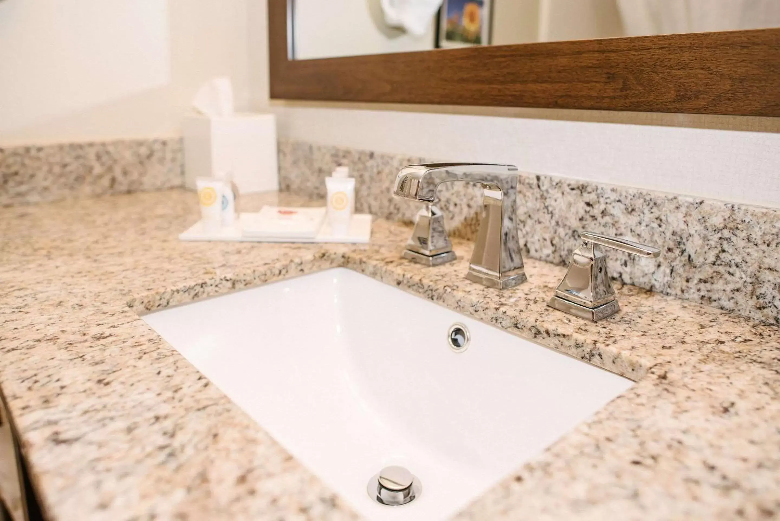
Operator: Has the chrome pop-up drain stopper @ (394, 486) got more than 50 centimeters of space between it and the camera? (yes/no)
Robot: yes
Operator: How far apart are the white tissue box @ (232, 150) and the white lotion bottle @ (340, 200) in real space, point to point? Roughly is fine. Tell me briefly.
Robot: Around 34 centimeters, point to point.
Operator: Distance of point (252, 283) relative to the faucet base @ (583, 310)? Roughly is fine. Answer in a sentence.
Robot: My estimate is 39 centimeters.
